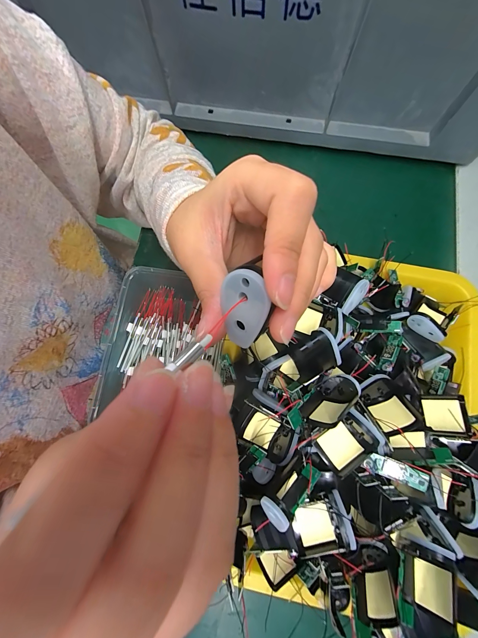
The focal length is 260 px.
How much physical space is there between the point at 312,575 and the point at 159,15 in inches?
20.45

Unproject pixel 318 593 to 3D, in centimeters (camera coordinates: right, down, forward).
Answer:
(6.9, 23.8, 22.3)

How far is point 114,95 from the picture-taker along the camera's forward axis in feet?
0.742

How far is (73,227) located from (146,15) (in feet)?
0.732

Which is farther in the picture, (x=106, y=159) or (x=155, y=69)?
(x=155, y=69)

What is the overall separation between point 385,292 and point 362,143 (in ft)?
0.677

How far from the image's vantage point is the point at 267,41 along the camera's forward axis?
0.833ft

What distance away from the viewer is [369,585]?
0.199 metres

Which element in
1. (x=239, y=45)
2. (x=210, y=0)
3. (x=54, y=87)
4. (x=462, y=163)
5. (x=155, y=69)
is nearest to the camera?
(x=54, y=87)

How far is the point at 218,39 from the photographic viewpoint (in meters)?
0.260

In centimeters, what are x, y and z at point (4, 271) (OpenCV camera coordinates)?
(-16.1, -3.3, 17.7)

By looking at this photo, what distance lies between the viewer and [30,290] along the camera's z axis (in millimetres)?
192

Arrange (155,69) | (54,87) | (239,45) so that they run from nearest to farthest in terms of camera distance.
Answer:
1. (54,87)
2. (239,45)
3. (155,69)

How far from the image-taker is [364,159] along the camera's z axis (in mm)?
344

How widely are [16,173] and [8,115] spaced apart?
0.128ft

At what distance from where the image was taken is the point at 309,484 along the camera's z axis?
0.661 feet

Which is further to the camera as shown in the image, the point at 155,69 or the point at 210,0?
the point at 155,69

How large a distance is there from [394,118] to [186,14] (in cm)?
25.1

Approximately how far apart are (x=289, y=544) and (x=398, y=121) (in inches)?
18.03

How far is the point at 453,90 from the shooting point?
0.886ft

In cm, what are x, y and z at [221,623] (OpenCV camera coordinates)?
(-1.7, 29.2, 24.8)

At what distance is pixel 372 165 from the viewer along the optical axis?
0.348m

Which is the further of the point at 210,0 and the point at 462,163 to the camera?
the point at 462,163
